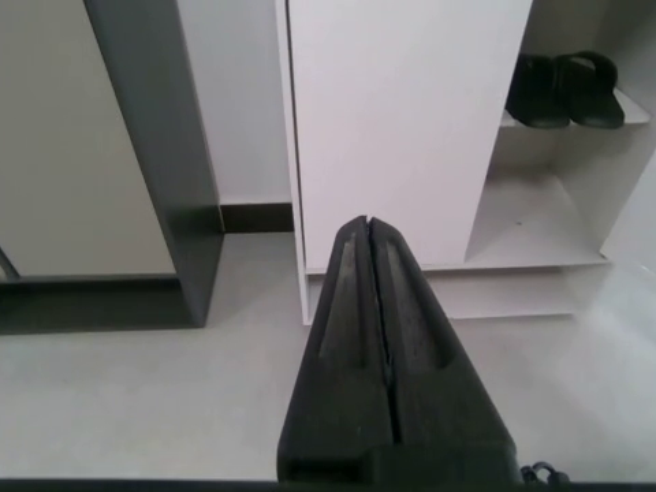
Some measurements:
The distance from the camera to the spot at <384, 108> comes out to 52.9 centimeters.
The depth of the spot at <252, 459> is 63.3 centimeters.
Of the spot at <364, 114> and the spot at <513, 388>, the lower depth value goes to the spot at <364, 114>.
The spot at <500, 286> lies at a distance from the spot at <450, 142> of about 34.1 centimeters.
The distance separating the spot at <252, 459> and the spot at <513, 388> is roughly 42.0 centimeters.
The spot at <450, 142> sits 56.3 centimeters from the camera.
